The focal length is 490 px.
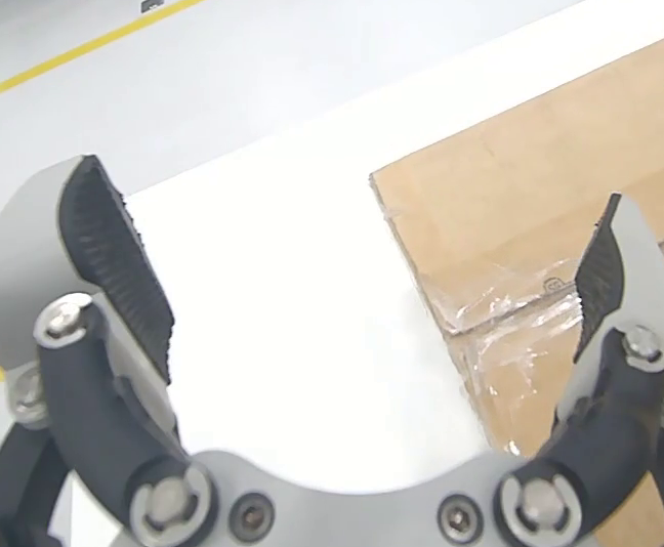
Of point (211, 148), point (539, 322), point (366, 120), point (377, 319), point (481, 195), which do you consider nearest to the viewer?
point (539, 322)

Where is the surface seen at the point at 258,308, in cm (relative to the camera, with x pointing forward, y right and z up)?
(47.3, -6.7, -3.2)

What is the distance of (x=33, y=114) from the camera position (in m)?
1.953

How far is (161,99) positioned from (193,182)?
1.349 m

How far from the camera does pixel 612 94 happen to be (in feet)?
0.880

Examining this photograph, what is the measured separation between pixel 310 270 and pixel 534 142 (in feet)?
0.840

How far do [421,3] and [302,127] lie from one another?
1.286 metres

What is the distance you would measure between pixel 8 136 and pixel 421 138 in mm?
2035

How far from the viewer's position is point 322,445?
1.319ft

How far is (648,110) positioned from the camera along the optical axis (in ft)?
0.837

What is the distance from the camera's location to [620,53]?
472 mm

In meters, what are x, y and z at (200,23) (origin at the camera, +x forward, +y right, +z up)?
(1.899, -0.555, 1.027)

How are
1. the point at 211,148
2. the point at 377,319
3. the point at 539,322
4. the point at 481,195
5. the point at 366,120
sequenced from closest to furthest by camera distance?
the point at 539,322
the point at 481,195
the point at 377,319
the point at 366,120
the point at 211,148

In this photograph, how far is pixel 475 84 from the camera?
1.685 feet

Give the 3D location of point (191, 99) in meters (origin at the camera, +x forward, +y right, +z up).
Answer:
(1.676, -0.503, 0.607)

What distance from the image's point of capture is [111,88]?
1869 mm

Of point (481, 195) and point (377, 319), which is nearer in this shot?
point (481, 195)

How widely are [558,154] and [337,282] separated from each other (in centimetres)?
24.5

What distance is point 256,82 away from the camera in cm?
161.2

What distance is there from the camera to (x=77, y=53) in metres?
2.084

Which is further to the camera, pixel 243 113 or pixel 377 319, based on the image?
pixel 243 113

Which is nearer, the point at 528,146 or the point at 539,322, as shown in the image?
the point at 539,322

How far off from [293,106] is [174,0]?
1068 mm
